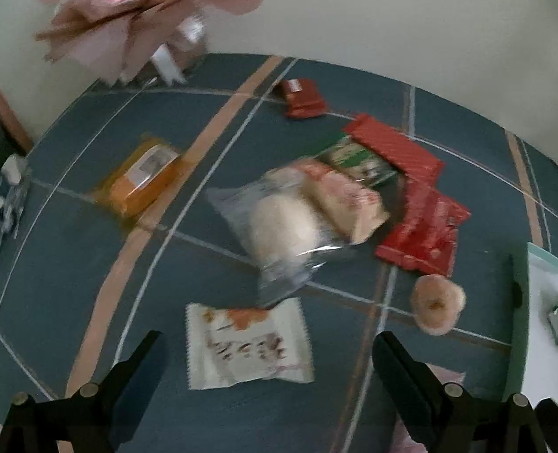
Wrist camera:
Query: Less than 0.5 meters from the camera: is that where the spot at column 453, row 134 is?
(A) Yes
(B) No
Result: (A) Yes
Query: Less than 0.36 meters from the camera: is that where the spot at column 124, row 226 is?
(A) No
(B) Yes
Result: (B) Yes
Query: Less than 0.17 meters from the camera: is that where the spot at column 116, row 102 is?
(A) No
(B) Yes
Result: (A) No
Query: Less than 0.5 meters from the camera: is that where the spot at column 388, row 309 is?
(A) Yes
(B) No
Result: (A) Yes
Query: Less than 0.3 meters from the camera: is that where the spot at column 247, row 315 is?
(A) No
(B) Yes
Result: (B) Yes
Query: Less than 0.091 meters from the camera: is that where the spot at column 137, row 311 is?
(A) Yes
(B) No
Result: (B) No
